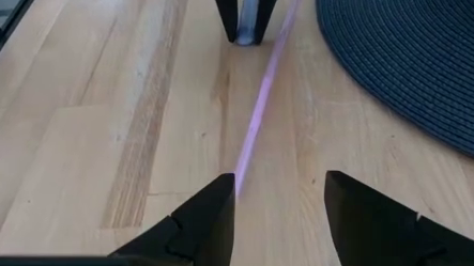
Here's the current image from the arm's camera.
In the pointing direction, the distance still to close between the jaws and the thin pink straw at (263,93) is 15 cm.
